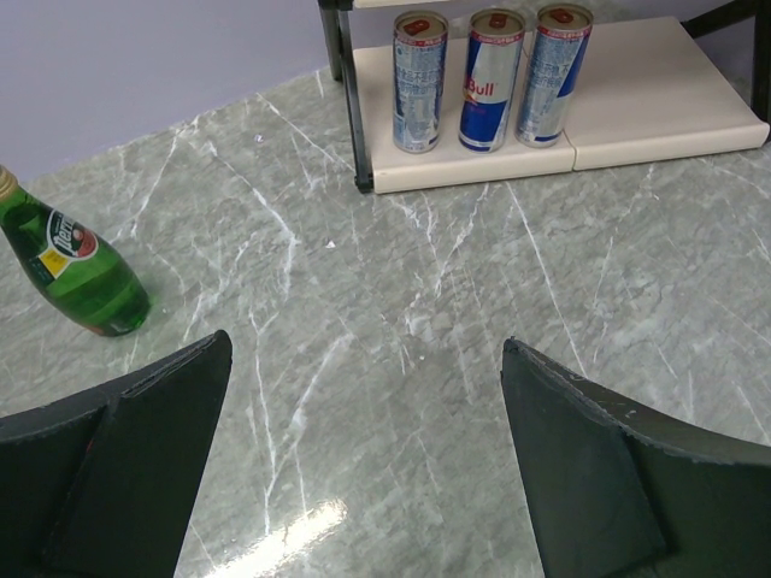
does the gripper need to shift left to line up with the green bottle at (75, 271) Yes.
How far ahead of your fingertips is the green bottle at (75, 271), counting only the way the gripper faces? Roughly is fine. 17cm.
